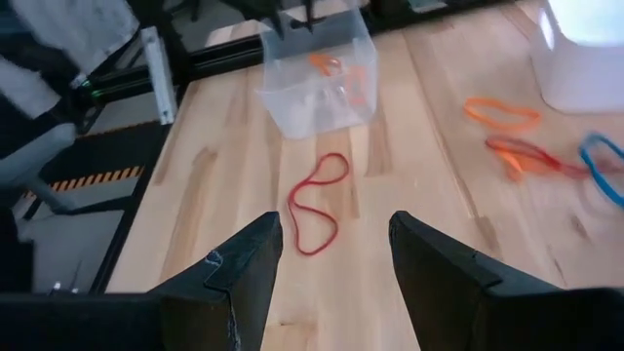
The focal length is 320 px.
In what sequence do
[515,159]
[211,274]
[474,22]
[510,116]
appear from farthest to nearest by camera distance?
[474,22], [510,116], [515,159], [211,274]

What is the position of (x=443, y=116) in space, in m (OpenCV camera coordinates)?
(0.151, -0.064, 0.361)

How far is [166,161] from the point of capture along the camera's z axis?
446 mm

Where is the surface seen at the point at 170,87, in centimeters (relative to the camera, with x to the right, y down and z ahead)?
(-23.5, -14.3, 52.9)

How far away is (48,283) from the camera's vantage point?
0.590 m

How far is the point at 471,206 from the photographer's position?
0.286 metres

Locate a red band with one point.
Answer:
[292, 198]

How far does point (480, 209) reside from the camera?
0.923 ft

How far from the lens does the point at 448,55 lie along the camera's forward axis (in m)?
0.428

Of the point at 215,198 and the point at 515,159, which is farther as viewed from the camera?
the point at 215,198

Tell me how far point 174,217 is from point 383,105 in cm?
28.9

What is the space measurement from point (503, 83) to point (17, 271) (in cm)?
85.1

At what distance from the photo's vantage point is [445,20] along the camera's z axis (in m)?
0.483

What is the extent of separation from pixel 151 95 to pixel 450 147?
1.715 ft

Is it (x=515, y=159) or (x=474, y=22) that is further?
(x=474, y=22)

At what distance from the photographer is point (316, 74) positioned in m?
0.475

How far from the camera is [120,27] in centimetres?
311.9

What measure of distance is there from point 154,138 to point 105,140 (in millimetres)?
2145
